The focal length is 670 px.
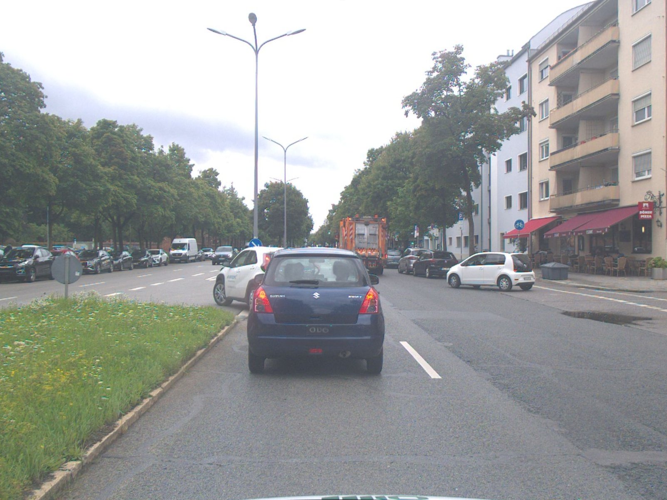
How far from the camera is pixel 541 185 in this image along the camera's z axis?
48681 mm

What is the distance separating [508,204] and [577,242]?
1443cm

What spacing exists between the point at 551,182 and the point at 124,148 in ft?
105

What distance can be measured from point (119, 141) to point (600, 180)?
115 ft

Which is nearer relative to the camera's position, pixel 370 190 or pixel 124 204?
pixel 124 204

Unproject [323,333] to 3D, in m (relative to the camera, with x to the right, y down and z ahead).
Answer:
(-0.12, 0.92, 7.80)

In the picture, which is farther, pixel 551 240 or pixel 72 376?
pixel 551 240

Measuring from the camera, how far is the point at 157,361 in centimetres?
751

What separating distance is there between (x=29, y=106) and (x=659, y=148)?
105 ft

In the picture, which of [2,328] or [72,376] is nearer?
[72,376]

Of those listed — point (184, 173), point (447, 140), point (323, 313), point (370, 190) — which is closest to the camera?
point (323, 313)

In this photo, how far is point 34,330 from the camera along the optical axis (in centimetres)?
947

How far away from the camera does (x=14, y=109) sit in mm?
36189

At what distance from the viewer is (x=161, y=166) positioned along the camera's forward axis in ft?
203

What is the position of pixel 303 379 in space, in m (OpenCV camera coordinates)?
(-0.35, 1.43, 7.81)

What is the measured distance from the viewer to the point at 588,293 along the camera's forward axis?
23617 mm

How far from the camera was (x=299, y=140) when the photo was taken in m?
58.5

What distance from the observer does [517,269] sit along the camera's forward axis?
2561cm

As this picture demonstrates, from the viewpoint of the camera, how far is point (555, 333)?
12843mm

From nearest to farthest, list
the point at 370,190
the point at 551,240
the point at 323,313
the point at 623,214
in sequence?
the point at 323,313, the point at 623,214, the point at 551,240, the point at 370,190

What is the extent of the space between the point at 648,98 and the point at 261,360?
3152 cm

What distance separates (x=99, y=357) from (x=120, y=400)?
57.7 inches

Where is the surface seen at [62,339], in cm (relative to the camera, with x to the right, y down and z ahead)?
(-346, 109, 862)
